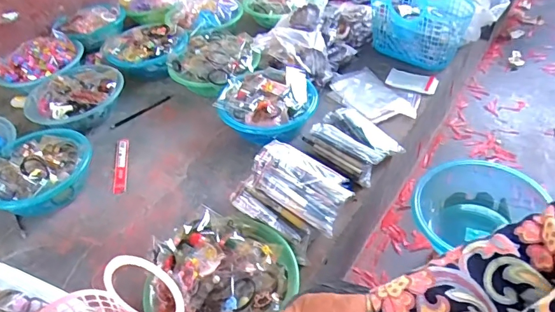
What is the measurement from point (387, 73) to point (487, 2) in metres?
0.434

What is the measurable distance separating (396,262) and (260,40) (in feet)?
2.250

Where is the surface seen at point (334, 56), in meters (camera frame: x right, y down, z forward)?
(0.153, -0.266, 1.185)

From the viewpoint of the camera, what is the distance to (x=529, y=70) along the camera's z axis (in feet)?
4.811

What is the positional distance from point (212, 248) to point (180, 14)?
36.51 inches

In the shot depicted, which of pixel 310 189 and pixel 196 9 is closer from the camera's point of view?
pixel 310 189

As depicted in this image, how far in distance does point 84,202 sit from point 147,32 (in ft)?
1.888

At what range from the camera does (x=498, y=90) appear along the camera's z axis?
1404 millimetres

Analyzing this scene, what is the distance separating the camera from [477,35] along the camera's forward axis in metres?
1.251

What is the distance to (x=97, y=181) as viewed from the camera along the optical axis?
3.200 feet

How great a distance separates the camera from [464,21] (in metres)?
1.095

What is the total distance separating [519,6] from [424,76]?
3.121ft

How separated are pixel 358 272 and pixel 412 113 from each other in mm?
399

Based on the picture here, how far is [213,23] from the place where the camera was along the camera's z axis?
4.408 ft

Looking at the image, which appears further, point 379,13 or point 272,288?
point 379,13

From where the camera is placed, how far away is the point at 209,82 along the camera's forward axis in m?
1.107

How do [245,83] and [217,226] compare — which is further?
[245,83]

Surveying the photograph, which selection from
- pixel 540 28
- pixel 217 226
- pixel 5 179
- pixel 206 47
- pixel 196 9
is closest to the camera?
pixel 217 226

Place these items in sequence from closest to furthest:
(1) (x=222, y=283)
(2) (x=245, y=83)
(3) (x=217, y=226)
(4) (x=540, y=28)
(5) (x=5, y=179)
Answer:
(1) (x=222, y=283) → (3) (x=217, y=226) → (5) (x=5, y=179) → (2) (x=245, y=83) → (4) (x=540, y=28)

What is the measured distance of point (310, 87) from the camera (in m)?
1.074

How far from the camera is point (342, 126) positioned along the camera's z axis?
97.1cm

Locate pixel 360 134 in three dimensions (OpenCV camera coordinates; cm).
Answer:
(18.0, -4.8, 95.7)

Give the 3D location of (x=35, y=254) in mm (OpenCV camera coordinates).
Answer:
(-468, 190, 855)
